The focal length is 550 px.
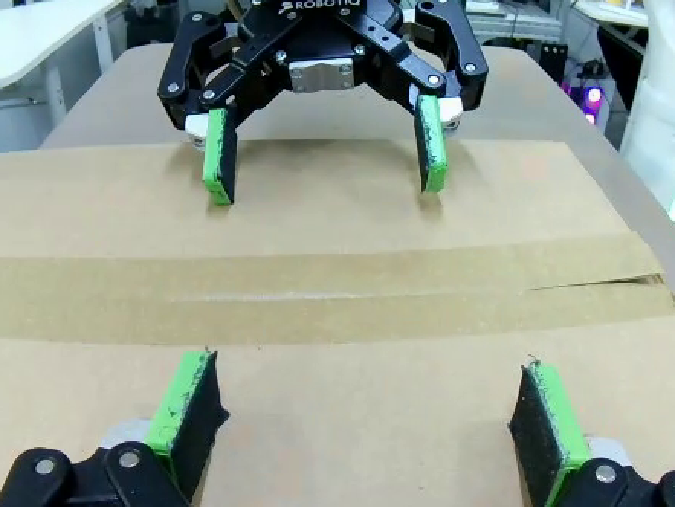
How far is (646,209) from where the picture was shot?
0.435 metres

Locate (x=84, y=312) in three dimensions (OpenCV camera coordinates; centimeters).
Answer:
(-9.2, 2.2, 18.7)

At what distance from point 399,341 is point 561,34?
1566 millimetres

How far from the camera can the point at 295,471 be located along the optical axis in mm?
143

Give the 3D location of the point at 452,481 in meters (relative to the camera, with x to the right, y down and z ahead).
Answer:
(0.031, 0.060, 0.136)

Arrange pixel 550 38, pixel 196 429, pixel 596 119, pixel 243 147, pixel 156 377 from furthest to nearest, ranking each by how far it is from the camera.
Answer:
pixel 596 119 > pixel 550 38 > pixel 243 147 > pixel 156 377 > pixel 196 429

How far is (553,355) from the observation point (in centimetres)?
17.4

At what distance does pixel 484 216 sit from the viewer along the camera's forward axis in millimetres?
237

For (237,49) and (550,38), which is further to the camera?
(550,38)

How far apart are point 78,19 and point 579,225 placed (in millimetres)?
1050

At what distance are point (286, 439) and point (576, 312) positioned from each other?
113mm

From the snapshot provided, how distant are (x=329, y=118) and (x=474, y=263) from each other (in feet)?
1.199

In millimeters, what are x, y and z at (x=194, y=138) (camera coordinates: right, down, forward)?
(-64, -52, 241)

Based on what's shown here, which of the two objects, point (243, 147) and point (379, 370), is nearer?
point (379, 370)

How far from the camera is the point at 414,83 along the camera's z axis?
0.783 ft

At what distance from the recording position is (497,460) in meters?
0.141

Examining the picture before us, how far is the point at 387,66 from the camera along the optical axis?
24.6 cm

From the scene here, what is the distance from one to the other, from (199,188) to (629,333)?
0.194 m

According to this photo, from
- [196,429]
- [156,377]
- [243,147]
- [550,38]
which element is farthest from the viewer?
[550,38]

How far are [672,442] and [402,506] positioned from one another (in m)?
0.085

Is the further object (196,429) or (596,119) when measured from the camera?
(596,119)

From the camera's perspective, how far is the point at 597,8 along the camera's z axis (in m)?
1.449

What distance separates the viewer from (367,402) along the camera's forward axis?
16.2 centimetres
